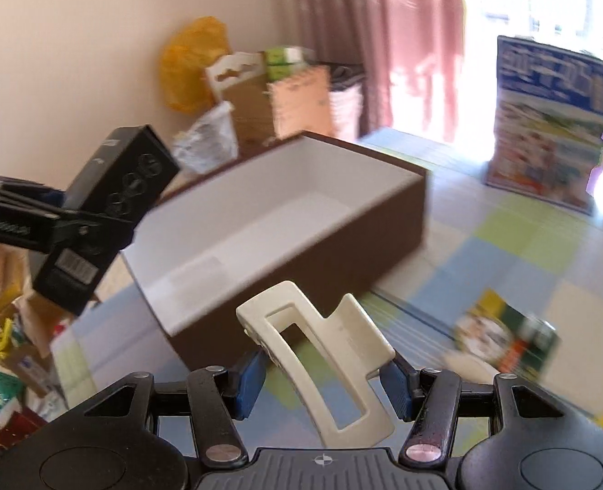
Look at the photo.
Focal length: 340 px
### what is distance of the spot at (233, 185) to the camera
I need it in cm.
50.4cm.

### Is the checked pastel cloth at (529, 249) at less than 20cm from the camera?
no

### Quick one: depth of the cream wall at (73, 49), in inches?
It's roughly 44.2in from the lens.

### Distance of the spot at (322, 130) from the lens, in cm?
That's 148.4cm.

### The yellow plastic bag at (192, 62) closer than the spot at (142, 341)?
no

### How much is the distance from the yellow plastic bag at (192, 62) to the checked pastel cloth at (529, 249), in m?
Approximately 1.503m.

